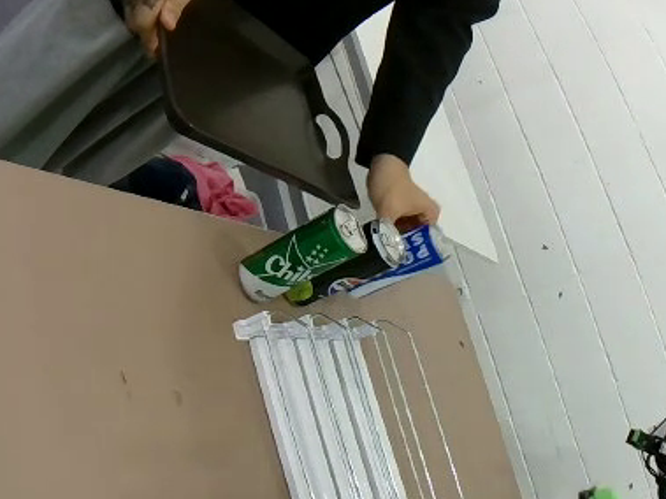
Before I pick it up, is the can seen at [333, 238] wider than 11 centimetres? (Y/N)
N
